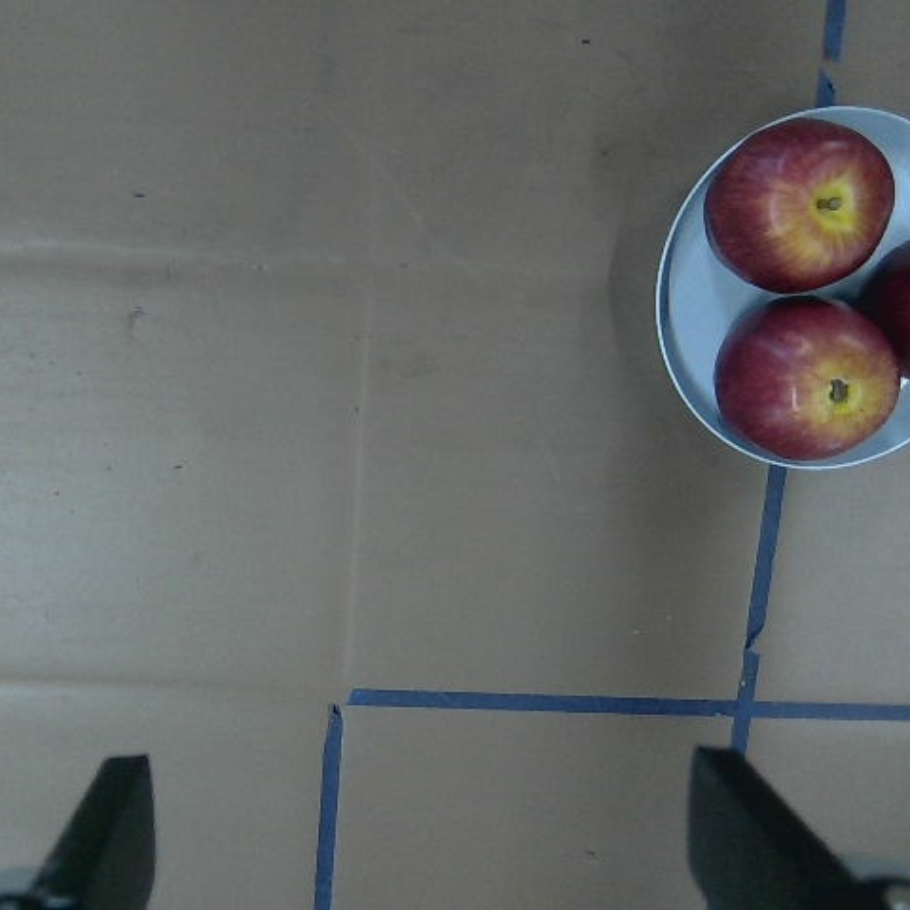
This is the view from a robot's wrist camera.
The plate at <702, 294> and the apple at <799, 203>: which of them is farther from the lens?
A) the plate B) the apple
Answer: A)
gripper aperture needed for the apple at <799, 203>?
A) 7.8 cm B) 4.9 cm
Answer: A)
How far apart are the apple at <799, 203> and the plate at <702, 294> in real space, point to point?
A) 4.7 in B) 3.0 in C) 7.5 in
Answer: B)
